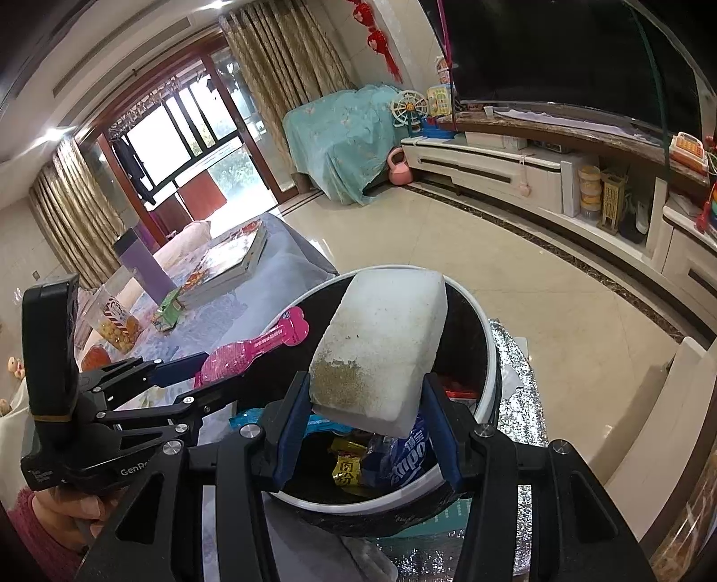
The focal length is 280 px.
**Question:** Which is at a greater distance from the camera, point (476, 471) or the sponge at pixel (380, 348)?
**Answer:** sponge at pixel (380, 348)

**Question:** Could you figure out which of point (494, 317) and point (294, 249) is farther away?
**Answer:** point (494, 317)

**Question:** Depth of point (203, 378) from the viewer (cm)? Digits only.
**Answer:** 17.5

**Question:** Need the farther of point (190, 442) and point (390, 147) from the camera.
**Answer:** point (390, 147)

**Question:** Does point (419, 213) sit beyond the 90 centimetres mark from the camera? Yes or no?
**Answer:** Yes.

